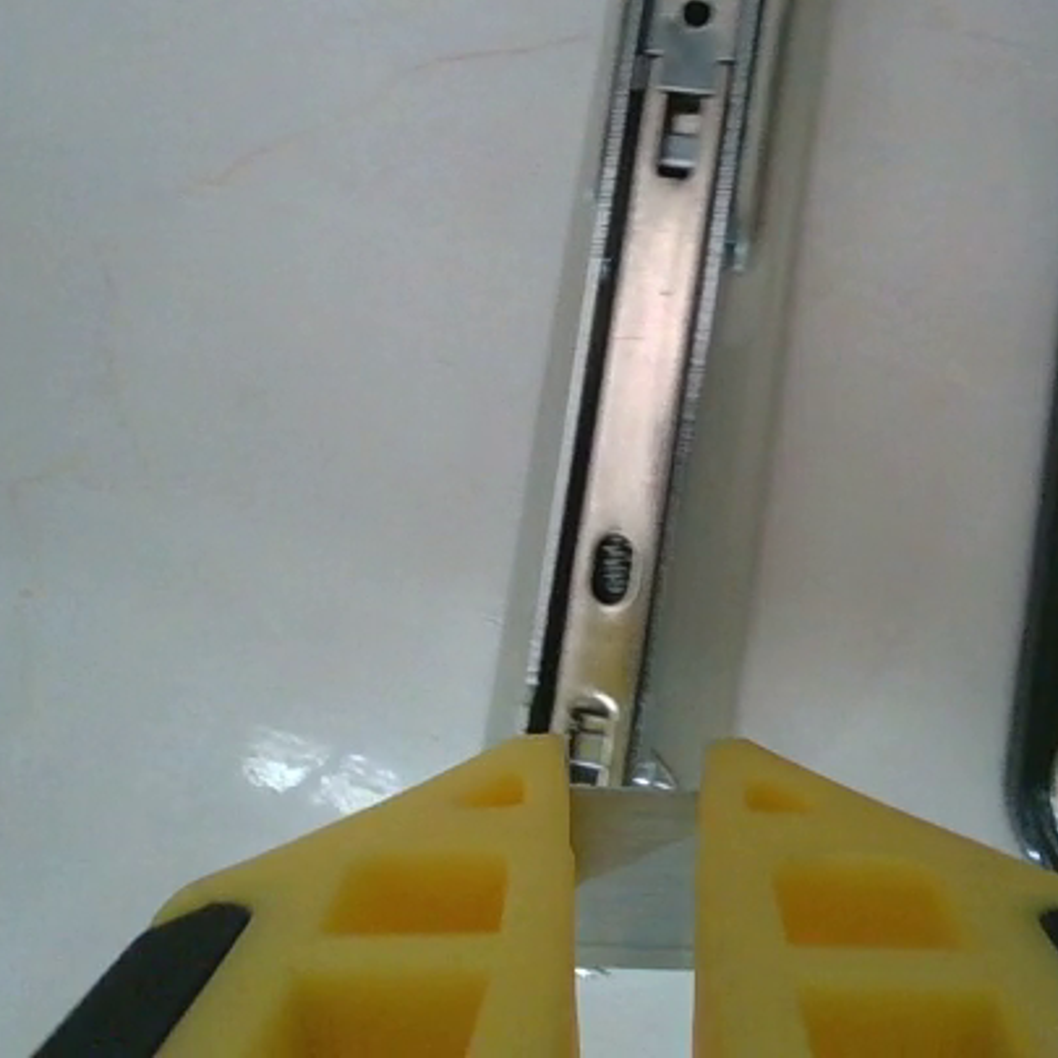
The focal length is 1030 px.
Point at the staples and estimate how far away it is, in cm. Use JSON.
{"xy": [633, 863], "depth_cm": 9.4}
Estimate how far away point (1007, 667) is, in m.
0.148
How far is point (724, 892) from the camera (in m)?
0.066
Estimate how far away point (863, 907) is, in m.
0.072
